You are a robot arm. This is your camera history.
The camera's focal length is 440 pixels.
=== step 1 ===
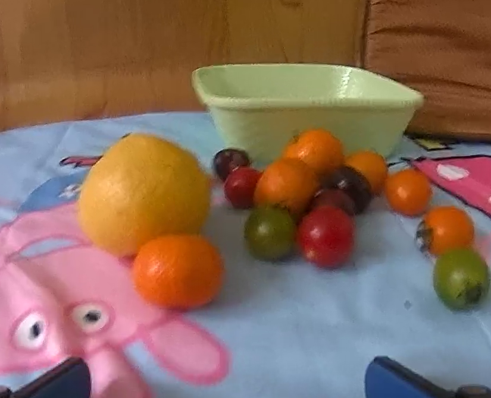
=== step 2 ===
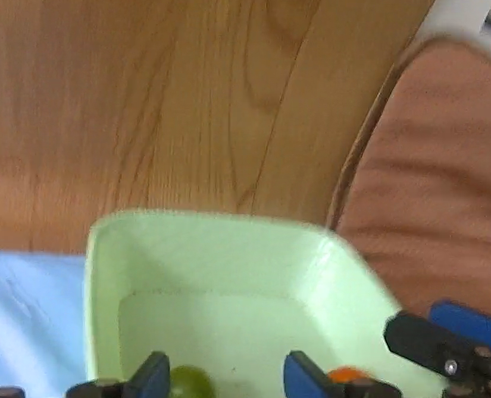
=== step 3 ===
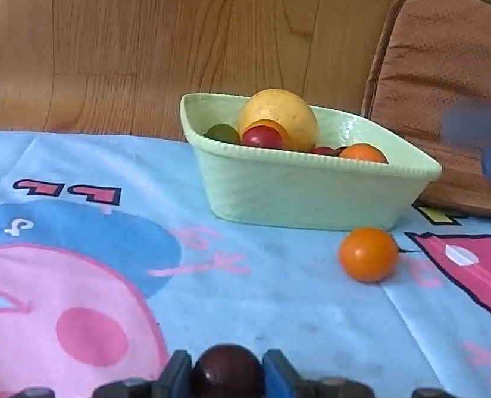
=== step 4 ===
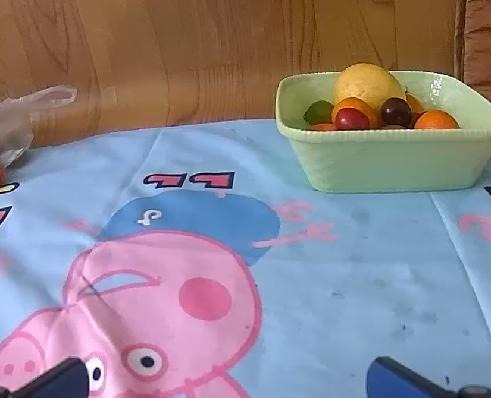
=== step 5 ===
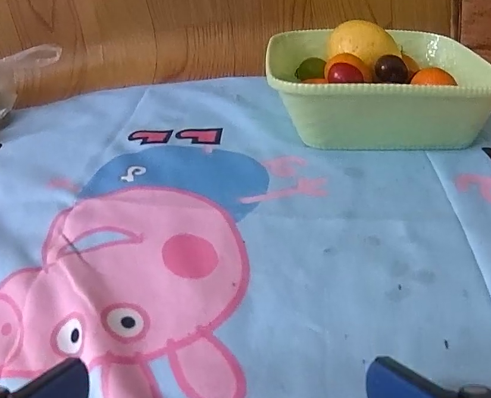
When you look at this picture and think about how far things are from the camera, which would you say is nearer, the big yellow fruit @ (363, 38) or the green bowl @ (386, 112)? The green bowl, it seems.
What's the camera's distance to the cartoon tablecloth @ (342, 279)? Roughly 20.8 centimeters from the viewpoint.
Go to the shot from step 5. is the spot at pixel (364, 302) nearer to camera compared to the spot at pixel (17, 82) Yes
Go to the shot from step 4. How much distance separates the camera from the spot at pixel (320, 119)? The spot at pixel (320, 119) sits about 40.8 centimeters away.
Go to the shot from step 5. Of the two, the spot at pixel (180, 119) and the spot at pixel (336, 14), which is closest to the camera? Should be the spot at pixel (180, 119).
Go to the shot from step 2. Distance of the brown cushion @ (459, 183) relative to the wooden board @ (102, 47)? Around 33.2 centimeters.
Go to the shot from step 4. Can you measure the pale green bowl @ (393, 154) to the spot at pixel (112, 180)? About 24.0 centimeters apart.
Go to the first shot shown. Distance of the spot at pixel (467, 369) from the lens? About 15.9 centimeters.
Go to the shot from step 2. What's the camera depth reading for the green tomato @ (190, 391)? 19.9 centimeters.
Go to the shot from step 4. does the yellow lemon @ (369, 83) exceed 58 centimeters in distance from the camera No
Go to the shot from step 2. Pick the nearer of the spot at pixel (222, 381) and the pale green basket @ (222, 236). The spot at pixel (222, 381) is the nearer one.
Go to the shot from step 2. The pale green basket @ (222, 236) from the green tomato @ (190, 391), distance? 11.3 centimeters
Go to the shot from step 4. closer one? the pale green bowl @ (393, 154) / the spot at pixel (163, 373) That's the spot at pixel (163, 373).
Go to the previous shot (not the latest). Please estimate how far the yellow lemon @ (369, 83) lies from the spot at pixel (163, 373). Approximately 28.1 centimeters.
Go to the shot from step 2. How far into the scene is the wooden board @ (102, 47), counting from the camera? 27.0 centimeters from the camera.
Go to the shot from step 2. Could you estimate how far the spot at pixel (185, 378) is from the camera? Approximately 20.3 centimeters.
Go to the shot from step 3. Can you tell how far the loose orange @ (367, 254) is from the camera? It's 23.0 centimeters away.
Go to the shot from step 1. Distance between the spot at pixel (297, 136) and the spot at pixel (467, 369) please They're about 18.3 centimeters apart.
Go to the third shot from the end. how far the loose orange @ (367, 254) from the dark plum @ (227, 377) 12.1 centimeters
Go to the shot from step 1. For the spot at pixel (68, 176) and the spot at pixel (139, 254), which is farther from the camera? That's the spot at pixel (68, 176).
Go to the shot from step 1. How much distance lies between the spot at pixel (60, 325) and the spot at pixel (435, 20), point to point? That's roughly 53.3 centimeters.
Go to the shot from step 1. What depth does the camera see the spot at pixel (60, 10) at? I'd estimate 44.4 centimeters.
